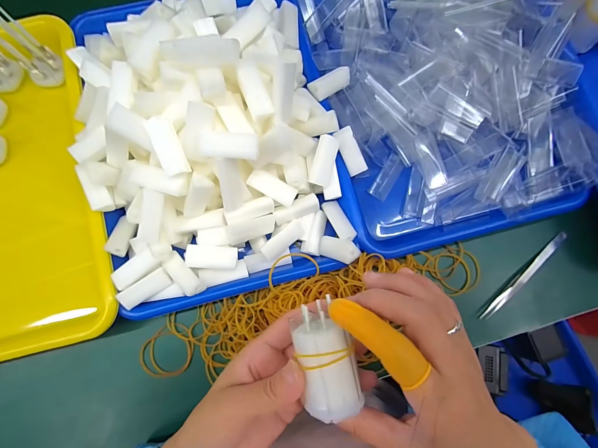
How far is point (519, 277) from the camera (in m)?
0.309
